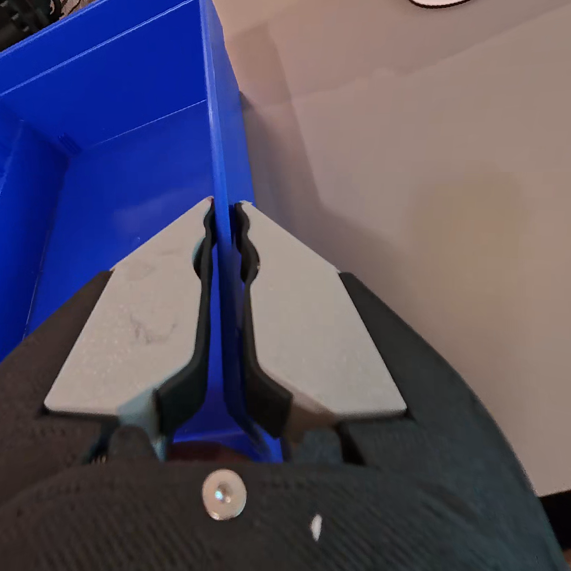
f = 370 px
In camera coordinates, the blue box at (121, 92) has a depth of 27 cm.
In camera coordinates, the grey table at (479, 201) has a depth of 21 cm.
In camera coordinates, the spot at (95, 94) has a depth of 27 cm.
